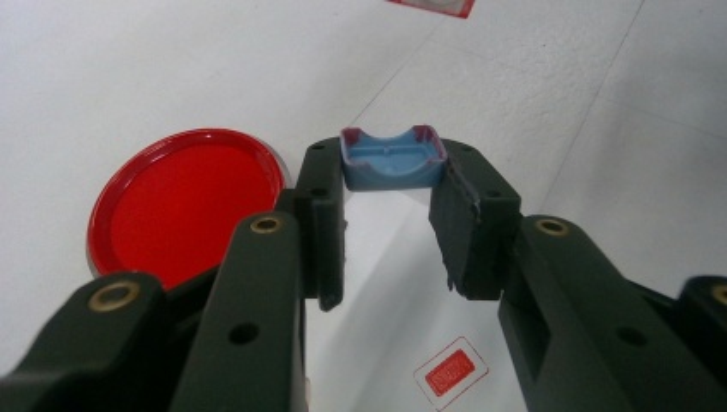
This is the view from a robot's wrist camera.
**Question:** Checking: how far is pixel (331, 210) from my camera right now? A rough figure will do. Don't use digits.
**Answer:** Three inches

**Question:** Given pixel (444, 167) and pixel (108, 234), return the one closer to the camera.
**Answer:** Pixel (444, 167)

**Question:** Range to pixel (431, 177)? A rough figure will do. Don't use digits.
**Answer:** Four inches

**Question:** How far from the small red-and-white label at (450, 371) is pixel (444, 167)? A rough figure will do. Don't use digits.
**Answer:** Three inches

